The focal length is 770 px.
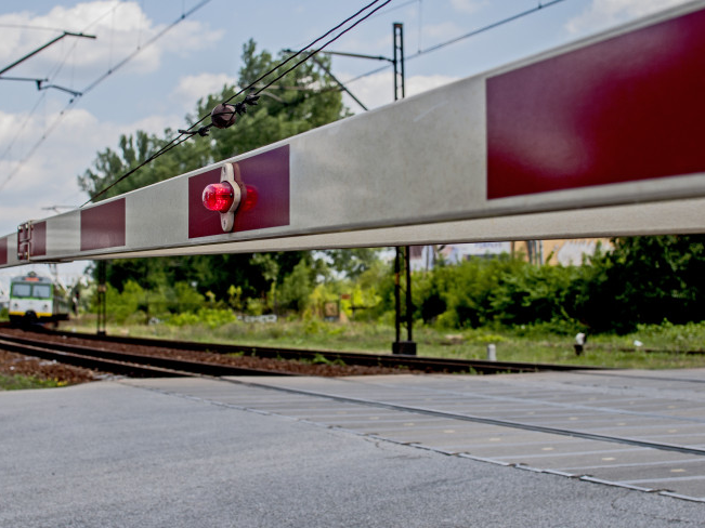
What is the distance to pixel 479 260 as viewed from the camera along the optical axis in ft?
107

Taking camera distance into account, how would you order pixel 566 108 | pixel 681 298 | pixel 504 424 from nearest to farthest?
1. pixel 566 108
2. pixel 504 424
3. pixel 681 298

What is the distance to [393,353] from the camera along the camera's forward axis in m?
19.1

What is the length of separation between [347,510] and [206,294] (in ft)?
145

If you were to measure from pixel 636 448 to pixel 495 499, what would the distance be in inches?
82.2

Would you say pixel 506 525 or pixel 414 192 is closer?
pixel 414 192

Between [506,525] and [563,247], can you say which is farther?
[563,247]

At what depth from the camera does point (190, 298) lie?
46242 mm

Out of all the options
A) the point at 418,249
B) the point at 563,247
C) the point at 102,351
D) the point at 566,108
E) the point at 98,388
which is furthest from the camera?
the point at 418,249

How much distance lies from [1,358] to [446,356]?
11240mm

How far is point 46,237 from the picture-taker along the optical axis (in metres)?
4.51

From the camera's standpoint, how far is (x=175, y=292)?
52585 millimetres

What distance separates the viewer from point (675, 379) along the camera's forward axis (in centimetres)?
1295

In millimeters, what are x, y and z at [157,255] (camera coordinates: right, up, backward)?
(-1055, 44, -4165)

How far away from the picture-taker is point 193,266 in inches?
2152

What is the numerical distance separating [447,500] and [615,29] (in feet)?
13.2

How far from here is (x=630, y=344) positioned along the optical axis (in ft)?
69.2

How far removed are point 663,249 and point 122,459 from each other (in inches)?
853

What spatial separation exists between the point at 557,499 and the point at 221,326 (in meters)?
30.9

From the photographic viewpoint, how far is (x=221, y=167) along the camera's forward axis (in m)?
2.74

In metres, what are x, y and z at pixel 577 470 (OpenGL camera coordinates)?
(1.67, -1.53, -5.74)

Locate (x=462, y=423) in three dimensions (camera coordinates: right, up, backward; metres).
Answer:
(1.13, -1.64, -7.95)

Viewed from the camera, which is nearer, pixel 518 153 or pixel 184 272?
pixel 518 153
